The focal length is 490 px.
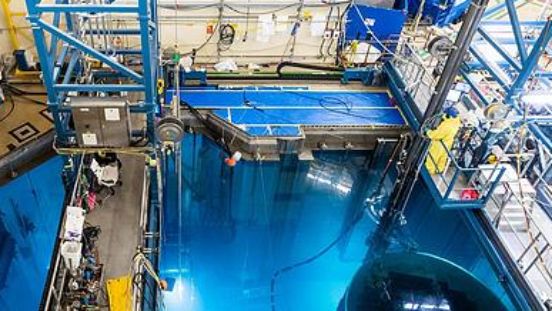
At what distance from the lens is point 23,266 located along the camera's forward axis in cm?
836

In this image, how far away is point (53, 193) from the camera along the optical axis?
9.50 meters

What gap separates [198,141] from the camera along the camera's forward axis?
10.9m

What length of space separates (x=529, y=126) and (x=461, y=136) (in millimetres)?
1319

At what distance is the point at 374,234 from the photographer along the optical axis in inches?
409

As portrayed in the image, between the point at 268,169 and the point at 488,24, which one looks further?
the point at 488,24

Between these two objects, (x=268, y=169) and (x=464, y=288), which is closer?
(x=464, y=288)

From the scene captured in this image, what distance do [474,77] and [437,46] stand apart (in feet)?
3.66

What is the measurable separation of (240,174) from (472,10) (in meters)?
5.15

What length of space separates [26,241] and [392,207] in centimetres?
750

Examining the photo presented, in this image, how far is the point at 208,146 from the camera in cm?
1092

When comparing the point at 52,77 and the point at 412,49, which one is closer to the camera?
the point at 52,77

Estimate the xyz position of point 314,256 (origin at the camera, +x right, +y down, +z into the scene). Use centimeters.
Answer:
(69, 199, 967)

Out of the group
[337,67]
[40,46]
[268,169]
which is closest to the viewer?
[40,46]

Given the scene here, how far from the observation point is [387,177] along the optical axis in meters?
11.4

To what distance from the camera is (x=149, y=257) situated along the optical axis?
6836 millimetres

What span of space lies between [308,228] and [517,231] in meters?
3.52

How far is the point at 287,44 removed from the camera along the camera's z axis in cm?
1251

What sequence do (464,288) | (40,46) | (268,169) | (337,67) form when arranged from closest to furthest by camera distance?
(40,46), (464,288), (268,169), (337,67)

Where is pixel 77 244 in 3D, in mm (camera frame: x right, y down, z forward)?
(-2533, 1138, 5798)

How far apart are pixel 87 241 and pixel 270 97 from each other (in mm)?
6253

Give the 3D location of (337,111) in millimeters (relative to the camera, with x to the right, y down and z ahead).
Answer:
(1278, -943, 11395)

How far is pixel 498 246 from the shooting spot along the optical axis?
8.51m
